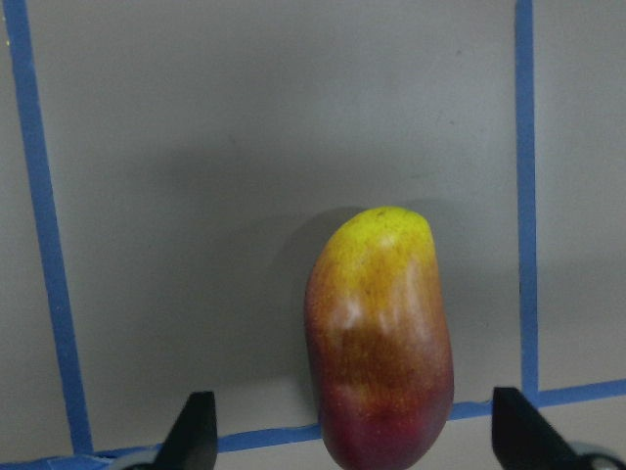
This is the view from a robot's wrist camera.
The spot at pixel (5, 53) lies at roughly 20 cm from the camera.
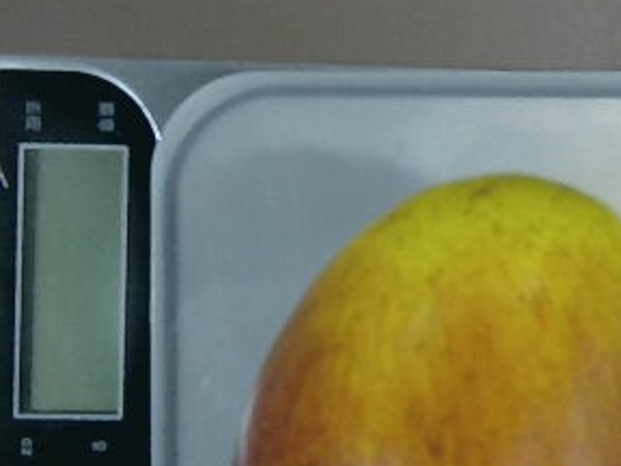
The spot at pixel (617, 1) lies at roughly 22 cm from the camera.
